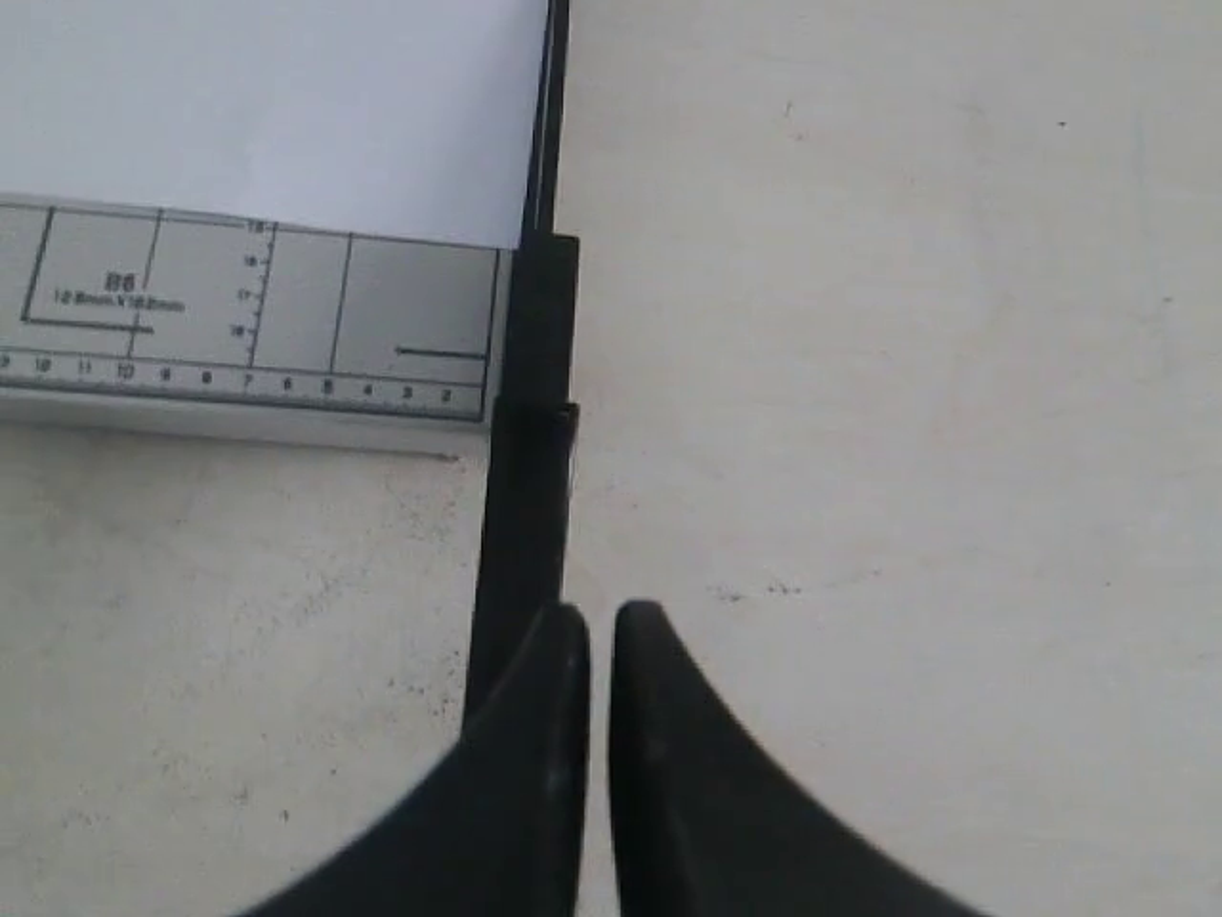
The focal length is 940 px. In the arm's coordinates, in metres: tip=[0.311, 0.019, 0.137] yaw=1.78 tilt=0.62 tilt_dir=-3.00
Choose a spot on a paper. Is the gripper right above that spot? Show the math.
Paper: pixel (354, 115)
Going straight down, the gripper lands at: (568, 669)
Error right in the picture ~ -0.066 m
Error up in the picture ~ 0.152 m
Picture right, in the arm's axes = (cos(yaw), sin(yaw)) = (cos(1.78), sin(1.78)) = (-0.208, 0.978)
Picture up, in the arm's axes = (-sin(yaw), cos(yaw)) = (-0.978, -0.208)
Move = error right * picture right + error up * picture up = -0.066 * (-0.208, 0.978) + 0.152 * (-0.978, -0.208) = (-0.135, -0.096) m
Goal = tip + move = (0.311, 0.019) + (-0.135, -0.096) = (0.176, -0.077) m
Distance to move = sqrt((-0.135)**2 + (-0.096)**2) = 0.166 m
Lined up (within 0.02 m)? 0.166 >= 0.02, so no
